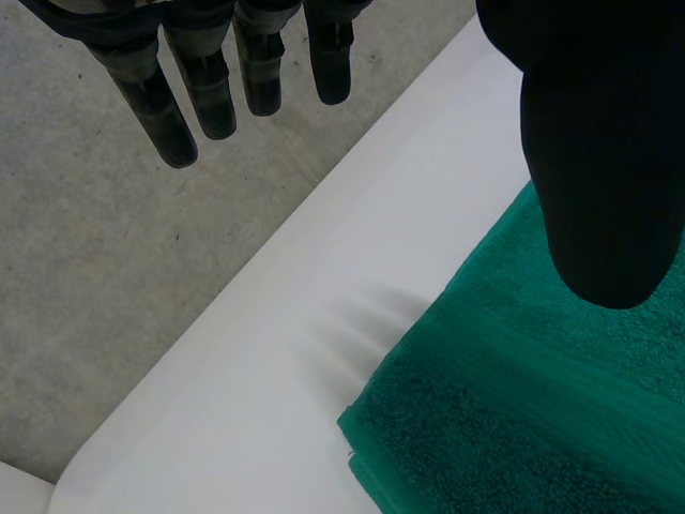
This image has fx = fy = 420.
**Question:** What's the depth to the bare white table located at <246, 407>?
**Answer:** Maybe 34.9 cm.

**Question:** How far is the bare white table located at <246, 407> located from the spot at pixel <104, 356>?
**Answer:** Estimated: 34.0 cm.

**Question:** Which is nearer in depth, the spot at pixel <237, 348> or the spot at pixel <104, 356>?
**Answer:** The spot at pixel <237, 348> is nearer the lens.

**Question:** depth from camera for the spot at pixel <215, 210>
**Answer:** Looks like 61.3 cm.

